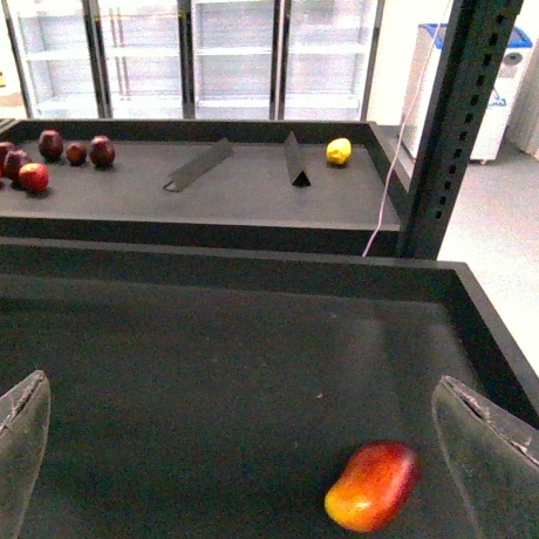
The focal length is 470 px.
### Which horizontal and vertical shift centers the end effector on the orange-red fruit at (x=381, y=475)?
right 167 millimeters, then down 319 millimeters

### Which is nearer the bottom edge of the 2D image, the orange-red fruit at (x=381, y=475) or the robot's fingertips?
the orange-red fruit at (x=381, y=475)

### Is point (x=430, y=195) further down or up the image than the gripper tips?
up

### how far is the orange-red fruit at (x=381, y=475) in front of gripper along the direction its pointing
~227 millimeters

